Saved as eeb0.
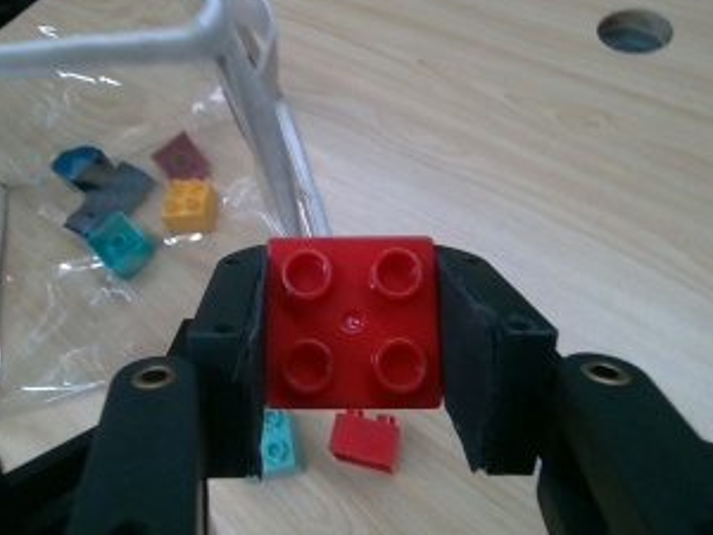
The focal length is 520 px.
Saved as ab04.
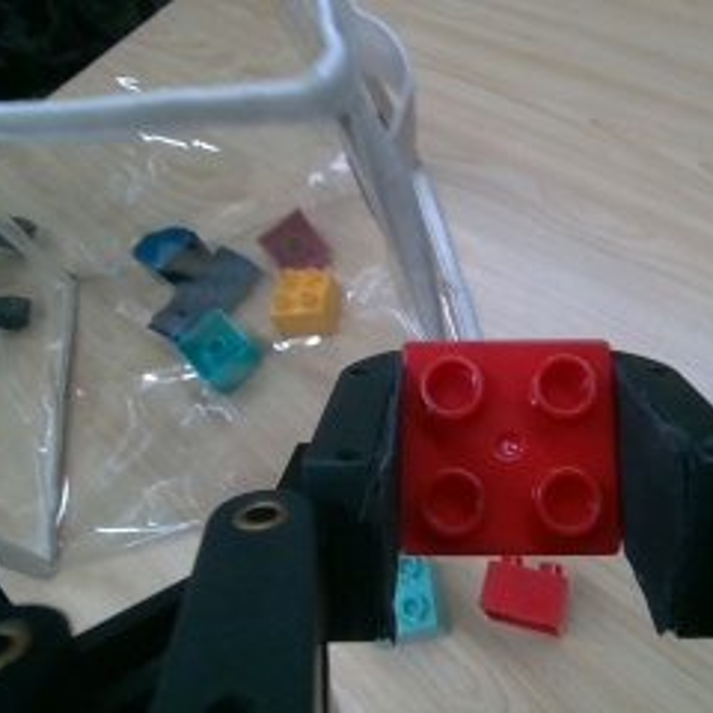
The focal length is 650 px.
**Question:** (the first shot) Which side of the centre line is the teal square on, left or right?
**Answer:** left

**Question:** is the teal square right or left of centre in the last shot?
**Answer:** left

